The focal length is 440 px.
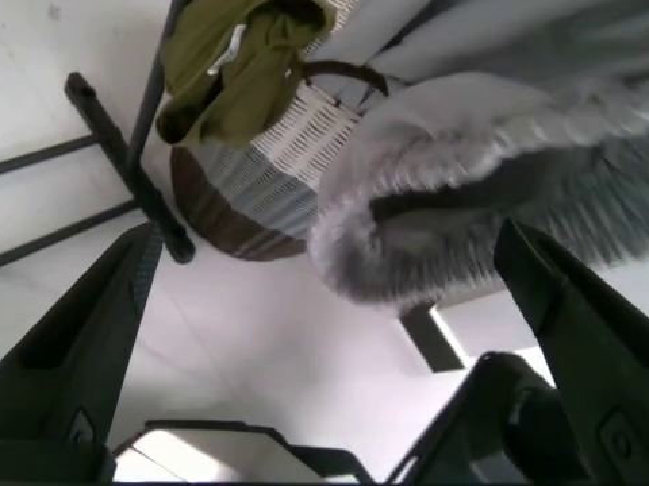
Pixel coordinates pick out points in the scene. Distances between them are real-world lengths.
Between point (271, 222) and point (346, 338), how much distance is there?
368 millimetres

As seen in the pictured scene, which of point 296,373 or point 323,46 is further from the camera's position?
point 296,373

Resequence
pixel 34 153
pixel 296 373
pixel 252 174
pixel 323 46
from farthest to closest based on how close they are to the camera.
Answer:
pixel 296 373 → pixel 34 153 → pixel 252 174 → pixel 323 46

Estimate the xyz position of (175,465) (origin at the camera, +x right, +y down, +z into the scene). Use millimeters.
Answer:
(-160, 237, 453)

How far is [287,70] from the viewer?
0.436m

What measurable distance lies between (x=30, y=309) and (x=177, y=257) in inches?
9.79

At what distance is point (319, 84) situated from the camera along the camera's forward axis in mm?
454

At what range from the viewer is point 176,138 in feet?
1.600

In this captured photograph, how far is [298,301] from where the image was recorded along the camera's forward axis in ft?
2.968

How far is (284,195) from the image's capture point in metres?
0.606

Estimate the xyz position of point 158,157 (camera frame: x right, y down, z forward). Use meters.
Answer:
(-0.325, -0.168, 0.831)

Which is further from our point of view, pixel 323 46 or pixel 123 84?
pixel 123 84

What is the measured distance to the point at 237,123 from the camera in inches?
18.28

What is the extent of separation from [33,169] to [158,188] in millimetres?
211

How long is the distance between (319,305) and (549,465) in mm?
590

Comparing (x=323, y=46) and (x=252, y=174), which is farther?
(x=252, y=174)

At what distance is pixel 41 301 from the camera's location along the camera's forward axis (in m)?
0.654

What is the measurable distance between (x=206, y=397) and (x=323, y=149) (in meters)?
0.487

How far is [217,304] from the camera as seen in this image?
0.810 metres

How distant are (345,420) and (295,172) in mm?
550

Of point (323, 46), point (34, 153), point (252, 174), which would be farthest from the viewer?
point (34, 153)

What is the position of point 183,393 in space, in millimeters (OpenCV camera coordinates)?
(-240, 255, 722)

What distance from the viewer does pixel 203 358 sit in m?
0.761
